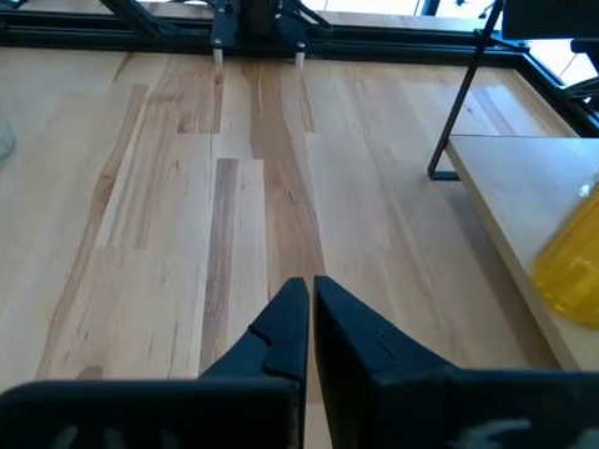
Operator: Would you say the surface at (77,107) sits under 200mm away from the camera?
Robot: no
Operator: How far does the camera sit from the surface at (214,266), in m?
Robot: 0.298m
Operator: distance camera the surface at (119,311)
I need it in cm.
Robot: 26.3cm
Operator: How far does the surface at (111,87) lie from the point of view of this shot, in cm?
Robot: 45.2cm
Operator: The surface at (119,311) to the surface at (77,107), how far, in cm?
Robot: 26.9cm
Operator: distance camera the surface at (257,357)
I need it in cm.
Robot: 6.3cm
